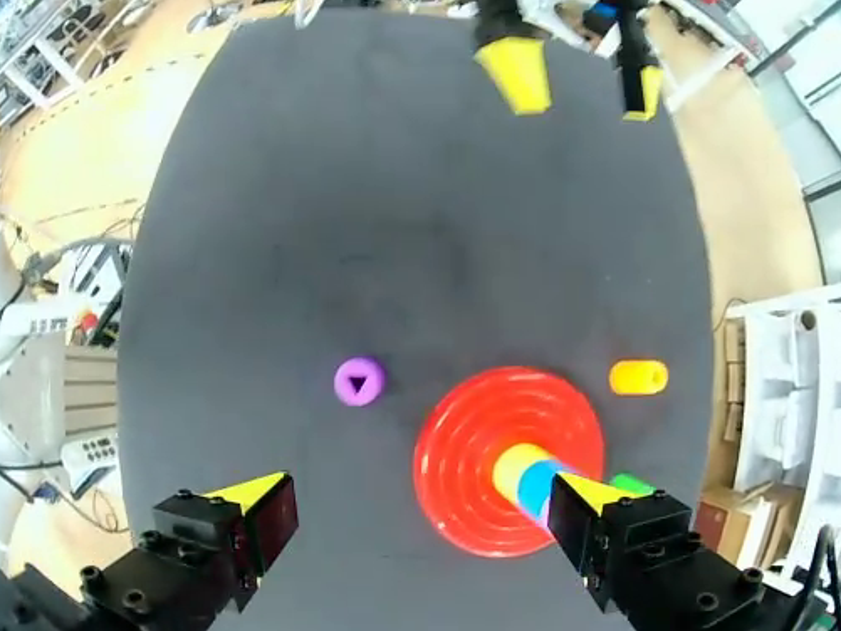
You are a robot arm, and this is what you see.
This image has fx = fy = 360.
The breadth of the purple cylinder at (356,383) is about three centimetres.
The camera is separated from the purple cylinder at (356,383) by twenty-four centimetres.
